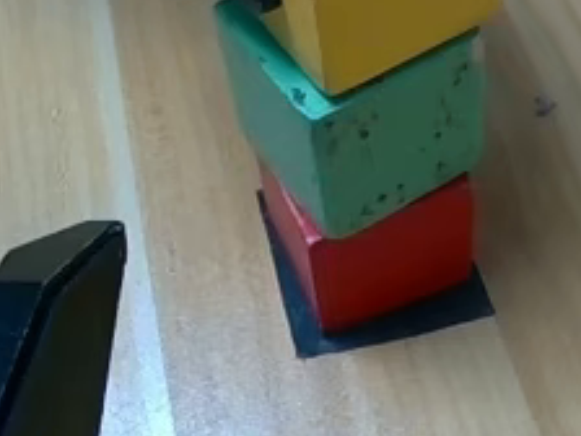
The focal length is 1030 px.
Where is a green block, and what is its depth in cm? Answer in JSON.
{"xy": [356, 154], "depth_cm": 20.0}
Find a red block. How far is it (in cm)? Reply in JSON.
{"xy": [413, 253], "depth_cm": 23.5}
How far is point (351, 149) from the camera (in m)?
0.198
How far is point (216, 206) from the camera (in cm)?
27.6
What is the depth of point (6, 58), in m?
0.319
